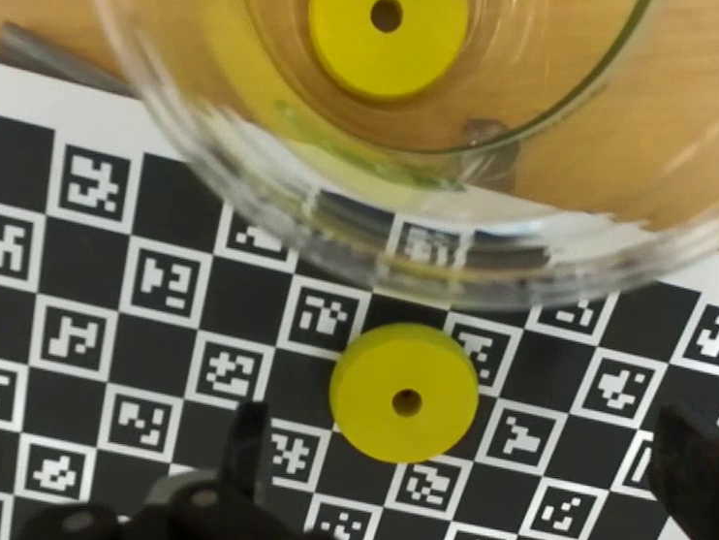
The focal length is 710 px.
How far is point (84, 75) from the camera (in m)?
0.169
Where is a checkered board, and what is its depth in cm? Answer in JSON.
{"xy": [6, 313], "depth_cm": 17.6}
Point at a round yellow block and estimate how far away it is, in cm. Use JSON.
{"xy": [402, 391], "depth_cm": 18.1}
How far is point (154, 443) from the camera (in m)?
0.190
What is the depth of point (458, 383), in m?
0.174
